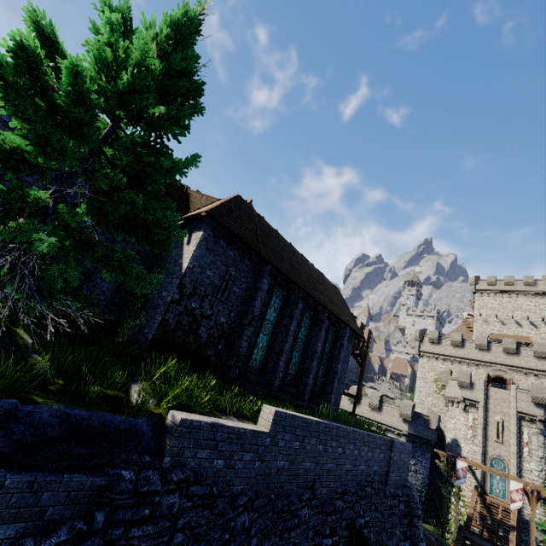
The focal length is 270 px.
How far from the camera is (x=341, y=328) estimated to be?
19.2 meters

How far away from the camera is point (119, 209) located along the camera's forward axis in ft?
16.5

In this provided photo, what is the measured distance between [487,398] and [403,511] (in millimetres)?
27734

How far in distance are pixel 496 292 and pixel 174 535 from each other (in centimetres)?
6182

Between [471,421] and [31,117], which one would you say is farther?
[471,421]

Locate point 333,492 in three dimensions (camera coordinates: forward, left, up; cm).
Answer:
(1006, -222, -810)

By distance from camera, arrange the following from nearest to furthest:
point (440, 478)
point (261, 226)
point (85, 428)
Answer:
point (85, 428)
point (261, 226)
point (440, 478)

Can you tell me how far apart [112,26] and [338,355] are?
18.9m

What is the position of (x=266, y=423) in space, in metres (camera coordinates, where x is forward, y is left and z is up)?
(7.89, 0.19, -4.35)

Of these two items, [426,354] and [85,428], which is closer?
[85,428]

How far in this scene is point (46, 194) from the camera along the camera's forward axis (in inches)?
199

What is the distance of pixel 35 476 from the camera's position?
4.15 metres

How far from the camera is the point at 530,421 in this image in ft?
99.6

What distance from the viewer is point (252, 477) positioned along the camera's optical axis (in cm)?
723

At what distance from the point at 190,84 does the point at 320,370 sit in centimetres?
1652

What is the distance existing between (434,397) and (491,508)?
1262 cm

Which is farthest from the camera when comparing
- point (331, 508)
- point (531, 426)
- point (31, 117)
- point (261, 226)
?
point (531, 426)

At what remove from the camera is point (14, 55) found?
3.59 metres

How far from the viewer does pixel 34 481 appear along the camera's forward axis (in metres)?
4.09

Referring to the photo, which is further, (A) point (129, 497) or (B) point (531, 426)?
(B) point (531, 426)

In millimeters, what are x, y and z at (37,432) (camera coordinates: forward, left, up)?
(4391, 3780, -2559)

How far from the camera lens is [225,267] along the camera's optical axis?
12383 millimetres

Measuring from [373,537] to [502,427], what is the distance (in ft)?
99.8
